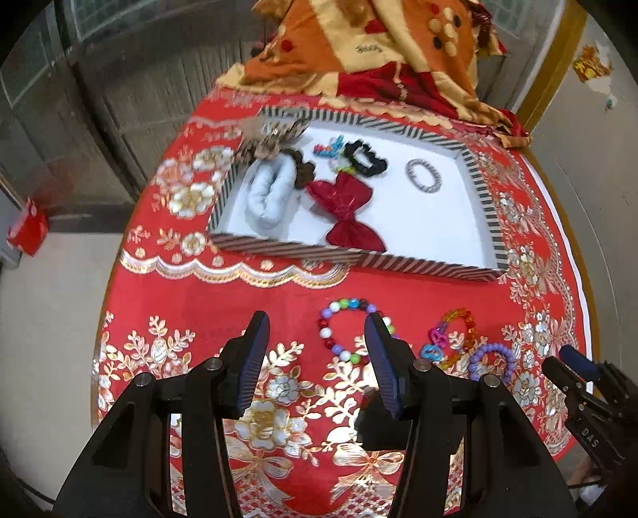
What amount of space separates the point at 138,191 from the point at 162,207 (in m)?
1.162

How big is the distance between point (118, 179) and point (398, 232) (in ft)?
4.199

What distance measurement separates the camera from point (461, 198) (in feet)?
1.006

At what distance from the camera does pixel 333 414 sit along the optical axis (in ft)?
0.611

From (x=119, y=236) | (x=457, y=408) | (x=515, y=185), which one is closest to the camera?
(x=457, y=408)

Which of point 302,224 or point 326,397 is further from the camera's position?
point 302,224

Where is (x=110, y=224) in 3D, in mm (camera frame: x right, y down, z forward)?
(-1299, -228, 1138)

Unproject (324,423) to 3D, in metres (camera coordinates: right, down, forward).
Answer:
(0.008, 0.143, 0.182)

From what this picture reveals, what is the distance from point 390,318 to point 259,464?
7.39 inches

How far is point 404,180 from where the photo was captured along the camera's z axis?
30.7 cm

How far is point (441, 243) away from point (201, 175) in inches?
12.50

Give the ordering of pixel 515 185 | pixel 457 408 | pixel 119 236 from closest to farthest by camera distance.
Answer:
1. pixel 457 408
2. pixel 515 185
3. pixel 119 236

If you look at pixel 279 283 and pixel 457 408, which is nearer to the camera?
pixel 457 408

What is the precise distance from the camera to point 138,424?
0.150ft

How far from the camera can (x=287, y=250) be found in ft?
0.748

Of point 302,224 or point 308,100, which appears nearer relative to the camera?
point 302,224

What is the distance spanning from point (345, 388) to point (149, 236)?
267mm

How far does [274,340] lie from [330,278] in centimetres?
8.1

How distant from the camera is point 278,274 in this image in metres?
0.240

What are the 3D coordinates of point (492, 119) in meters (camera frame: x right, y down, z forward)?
(0.431, -0.344, 0.408)

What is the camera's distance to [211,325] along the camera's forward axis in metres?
0.213

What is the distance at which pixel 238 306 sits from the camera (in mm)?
223

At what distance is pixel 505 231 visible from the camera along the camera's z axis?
0.294 metres
